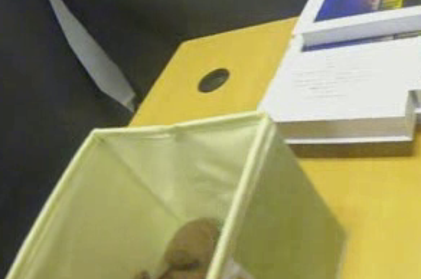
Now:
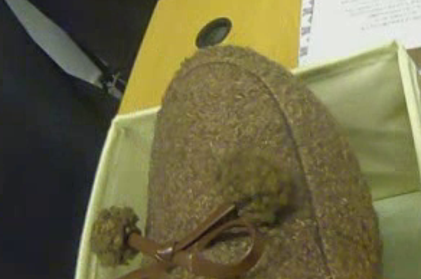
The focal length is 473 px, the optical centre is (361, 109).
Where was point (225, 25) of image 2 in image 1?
[224, 75]
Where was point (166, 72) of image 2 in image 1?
[172, 106]
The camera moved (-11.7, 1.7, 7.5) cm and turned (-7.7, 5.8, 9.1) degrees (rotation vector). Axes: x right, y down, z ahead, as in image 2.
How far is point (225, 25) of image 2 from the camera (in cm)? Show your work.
In image 1: (224, 75)
Lens distortion: too large to triangulate
Depth by eye: about 58.9 cm
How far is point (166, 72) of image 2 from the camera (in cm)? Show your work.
In image 1: (172, 106)
Lens distortion: too large to triangulate
Depth by eye: about 58.3 cm
